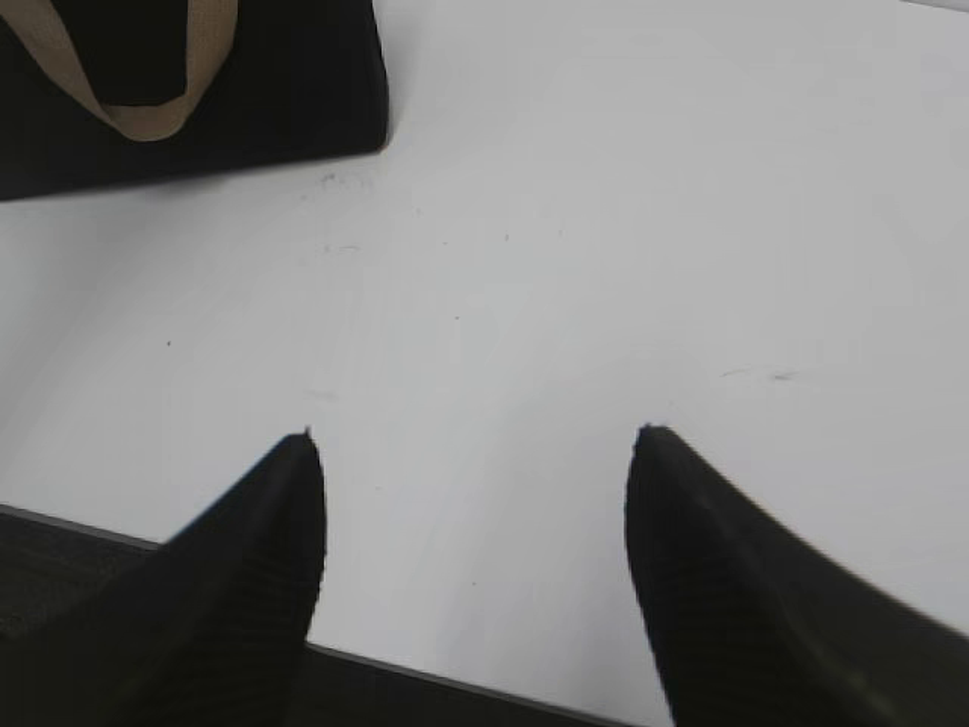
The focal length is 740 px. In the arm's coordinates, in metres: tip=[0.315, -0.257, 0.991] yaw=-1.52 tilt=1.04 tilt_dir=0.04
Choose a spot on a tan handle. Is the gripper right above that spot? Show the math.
Tan handle: at (35, 21)
Where the gripper would land: (465, 712)
Error right in the picture ≈ -0.216 m
Error up in the picture ≈ 0.298 m
Picture right, in the arm's axes = (cos(yaw), sin(yaw)) = (cos(-1.52), sin(-1.52)) = (0.051, -0.999)
Picture up, in the arm's axes = (-sin(yaw), cos(yaw)) = (0.999, 0.051)
Move = error right × picture right + error up × picture up = -0.216 × (0.051, -0.999) + 0.298 × (0.999, 0.051) = (0.287, 0.231) m
New position = tip + move = (0.315, -0.257) + (0.287, 0.231) = (0.602, -0.026) m
Length of the move = √(0.287² + 0.231²) = 0.368 m
Lined up (within 0.02 m)? 0.368 ≥ 0.02, so no
